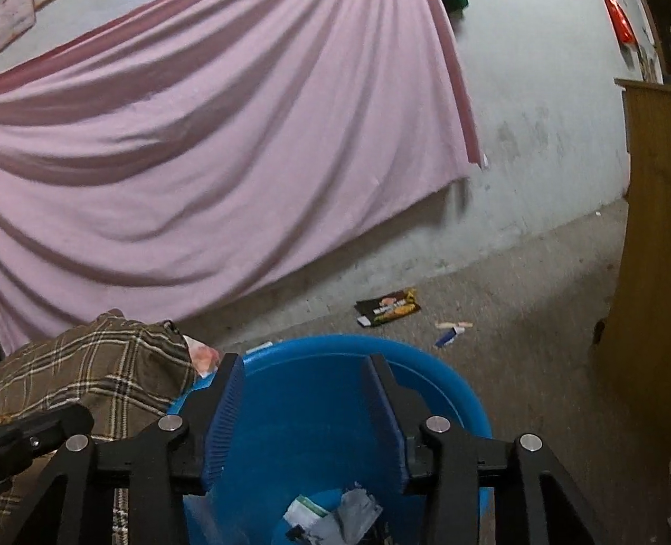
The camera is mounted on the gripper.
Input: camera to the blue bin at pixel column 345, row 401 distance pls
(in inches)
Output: ~13.0 inches
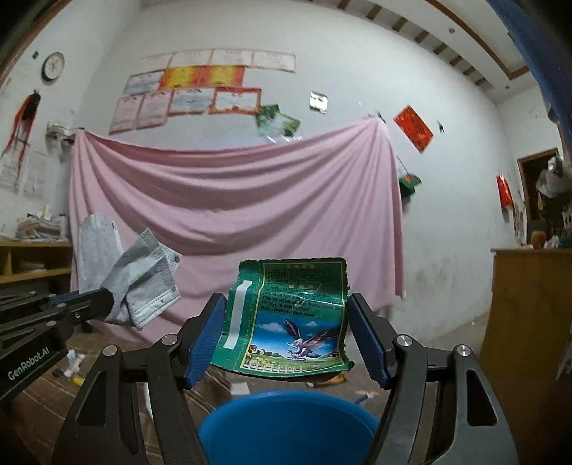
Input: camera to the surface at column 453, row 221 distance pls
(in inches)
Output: ~51.1 inches
